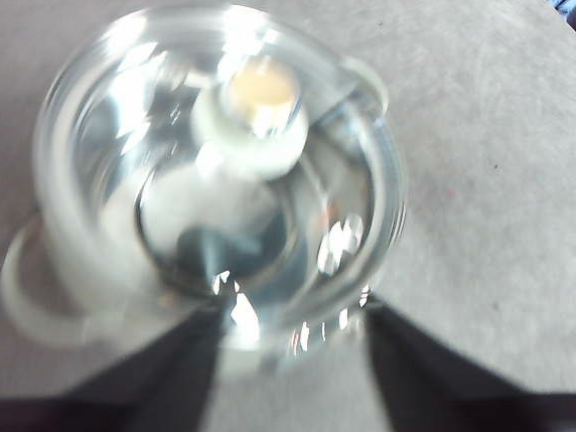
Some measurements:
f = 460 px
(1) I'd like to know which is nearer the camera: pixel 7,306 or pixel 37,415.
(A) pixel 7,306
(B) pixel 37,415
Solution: (B) pixel 37,415
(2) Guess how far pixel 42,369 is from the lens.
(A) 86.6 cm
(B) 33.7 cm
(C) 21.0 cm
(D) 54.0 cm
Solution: (B) 33.7 cm
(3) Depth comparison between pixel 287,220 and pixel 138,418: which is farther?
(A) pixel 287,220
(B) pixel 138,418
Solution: (A) pixel 287,220
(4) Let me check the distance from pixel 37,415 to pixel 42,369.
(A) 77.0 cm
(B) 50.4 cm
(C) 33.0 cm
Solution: (C) 33.0 cm
